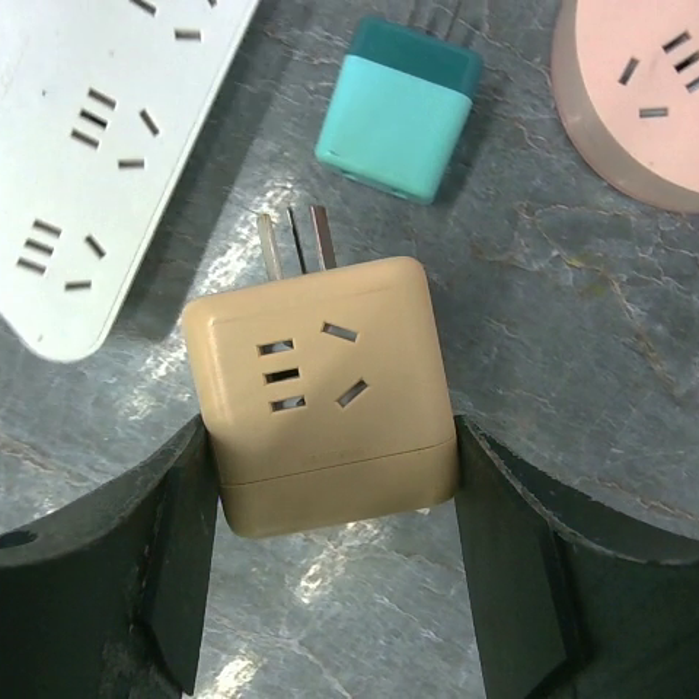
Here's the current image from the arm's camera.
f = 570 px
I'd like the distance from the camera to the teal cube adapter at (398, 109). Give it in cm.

In this image, the depth of the teal cube adapter at (398, 109) is roughly 17.0cm.

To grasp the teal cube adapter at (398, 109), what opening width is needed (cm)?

For the teal cube adapter at (398, 109), the width is 4.0cm.

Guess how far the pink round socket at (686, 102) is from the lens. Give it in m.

The depth of the pink round socket at (686, 102) is 0.158m.

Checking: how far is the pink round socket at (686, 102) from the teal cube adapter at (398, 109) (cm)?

The distance separating the pink round socket at (686, 102) and the teal cube adapter at (398, 109) is roughly 8.1cm.

